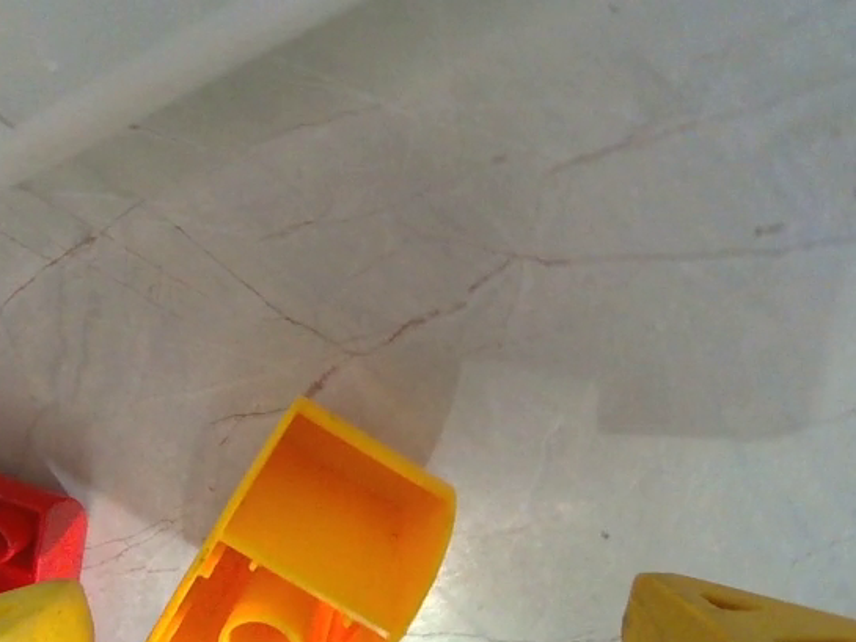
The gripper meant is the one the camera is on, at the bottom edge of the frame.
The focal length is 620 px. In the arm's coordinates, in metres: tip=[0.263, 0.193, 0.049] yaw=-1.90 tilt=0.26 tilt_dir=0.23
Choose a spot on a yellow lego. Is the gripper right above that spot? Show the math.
Yellow lego: at (307, 581)
Where the gripper would land: (355, 611)
Gap right in the picture ≈ -0.008 m
Gap up in the picture ≈ 0.007 m
Picture right, in the arm's axes = (cos(yaw), sin(yaw)) = (cos(-1.90), sin(-1.90)) = (-0.323, -0.946)
Picture up, in the arm's axes = (-sin(yaw), cos(yaw)) = (0.946, -0.323)
Move = gap right · picture right + gap up · picture up = -0.008 · (-0.323, -0.946) + 0.007 · (0.946, -0.323) = (0.009, 0.005) m
Goal = tip + move = (0.263, 0.193) + (0.009, 0.005) = (0.272, 0.198) m
Distance to move = √(0.009² + 0.005²) = 0.010 m
Lined up (within 0.02 m)? 0.010 < 0.02, so yes
